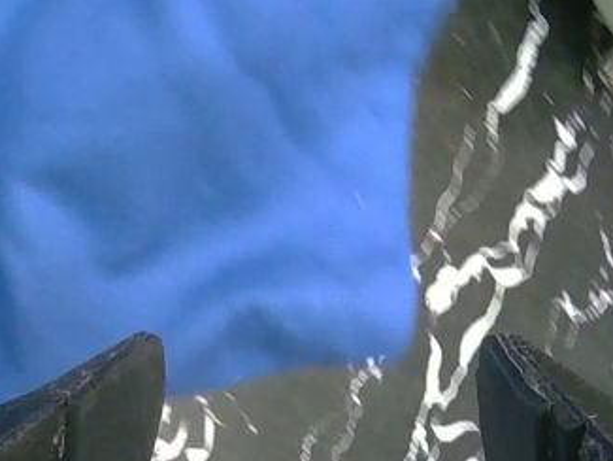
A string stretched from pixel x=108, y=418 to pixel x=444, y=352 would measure 8.9 in.
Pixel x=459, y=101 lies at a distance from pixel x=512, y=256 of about 2.9 in.
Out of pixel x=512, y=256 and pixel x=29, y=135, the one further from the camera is pixel x=512, y=256.
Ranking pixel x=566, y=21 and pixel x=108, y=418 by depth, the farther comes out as pixel x=566, y=21.
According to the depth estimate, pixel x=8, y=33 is 8.9 in from the camera.
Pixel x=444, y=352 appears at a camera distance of 12.6 in.
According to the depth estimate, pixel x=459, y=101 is 12.4 in from the camera.
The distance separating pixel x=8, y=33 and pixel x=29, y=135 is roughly 1.6 in.
